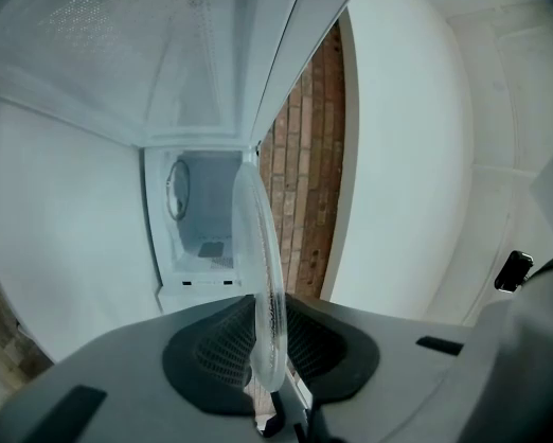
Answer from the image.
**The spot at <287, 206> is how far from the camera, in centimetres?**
It's roughly 73.3 centimetres from the lens.

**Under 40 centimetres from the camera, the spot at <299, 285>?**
no

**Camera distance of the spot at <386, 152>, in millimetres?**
The depth is 658 millimetres.

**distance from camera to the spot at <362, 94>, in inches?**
Somewhere near 21.6 inches.

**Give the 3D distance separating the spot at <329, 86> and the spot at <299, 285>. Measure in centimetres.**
Roughly 107.3 centimetres.

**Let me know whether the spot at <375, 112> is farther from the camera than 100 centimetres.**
no

